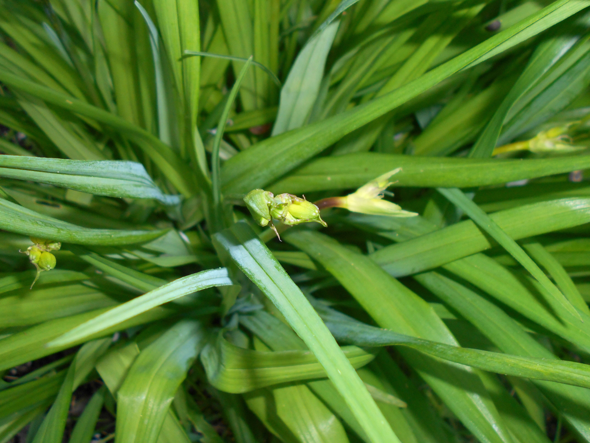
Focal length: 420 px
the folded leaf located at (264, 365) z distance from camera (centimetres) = 23.8
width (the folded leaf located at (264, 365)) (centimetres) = 1.9
